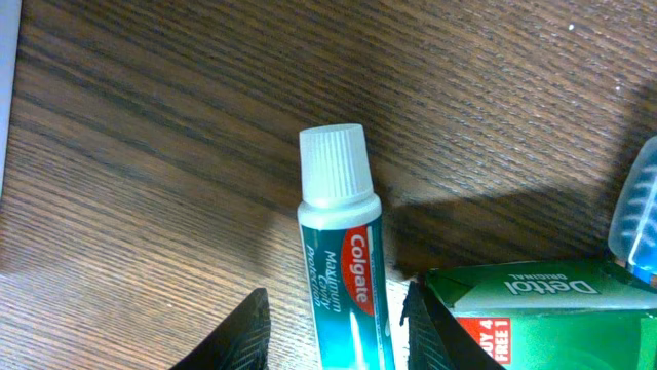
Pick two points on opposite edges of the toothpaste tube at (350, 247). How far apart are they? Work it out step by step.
Physical size ≈ 2.0 cm
Edge pixels: (304, 252), (383, 245)
Size in pixels = √((383 − 304)² + (252 − 245)²) = 79 px
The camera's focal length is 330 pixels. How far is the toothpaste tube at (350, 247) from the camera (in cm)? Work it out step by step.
Distance = focal length × physical size ÷ size in pixels = 330 × 2.0 ÷ 79 = 8.4 cm
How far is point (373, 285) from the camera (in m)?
0.082
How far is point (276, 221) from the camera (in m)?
0.103
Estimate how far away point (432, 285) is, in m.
0.093
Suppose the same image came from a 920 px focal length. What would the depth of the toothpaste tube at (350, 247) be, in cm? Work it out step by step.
Distance = focal length × physical size ÷ size in pixels = 920 × 2.0 ÷ 79 = 23.3 cm
